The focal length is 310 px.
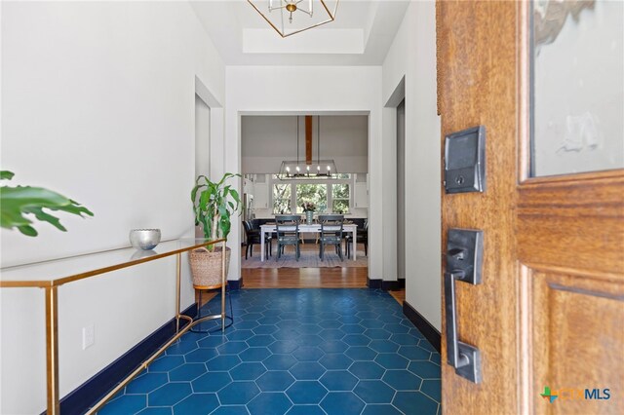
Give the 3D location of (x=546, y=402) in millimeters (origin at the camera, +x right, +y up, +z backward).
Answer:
(344, -286, -453)

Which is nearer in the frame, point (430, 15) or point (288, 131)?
point (430, 15)

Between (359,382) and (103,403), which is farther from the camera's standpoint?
(359,382)

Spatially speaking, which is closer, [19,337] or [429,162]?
[19,337]

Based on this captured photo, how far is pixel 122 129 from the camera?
1898 millimetres

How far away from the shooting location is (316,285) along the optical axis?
4137 mm

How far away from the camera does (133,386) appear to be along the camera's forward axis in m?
1.82

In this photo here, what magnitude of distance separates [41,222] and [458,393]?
170 cm

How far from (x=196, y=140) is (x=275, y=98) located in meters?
1.13

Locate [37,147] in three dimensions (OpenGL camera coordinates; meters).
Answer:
(-1.20, 0.26, -1.35)

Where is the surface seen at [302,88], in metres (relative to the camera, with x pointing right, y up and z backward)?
(-0.12, 1.54, -3.99)

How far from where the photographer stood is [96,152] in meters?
1.68

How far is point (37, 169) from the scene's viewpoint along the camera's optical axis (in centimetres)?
135

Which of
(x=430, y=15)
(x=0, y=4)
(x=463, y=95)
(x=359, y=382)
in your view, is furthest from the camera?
(x=430, y=15)

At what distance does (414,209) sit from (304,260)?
3697mm

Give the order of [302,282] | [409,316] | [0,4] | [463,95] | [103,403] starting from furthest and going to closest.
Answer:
[302,282], [409,316], [103,403], [0,4], [463,95]

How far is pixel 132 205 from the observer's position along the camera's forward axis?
200 centimetres

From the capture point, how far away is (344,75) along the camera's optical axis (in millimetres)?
3998

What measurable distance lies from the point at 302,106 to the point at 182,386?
326cm

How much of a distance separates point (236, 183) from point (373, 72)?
2279 millimetres

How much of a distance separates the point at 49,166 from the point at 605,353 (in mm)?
1899

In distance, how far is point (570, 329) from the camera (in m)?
0.42

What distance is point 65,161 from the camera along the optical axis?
1.49m
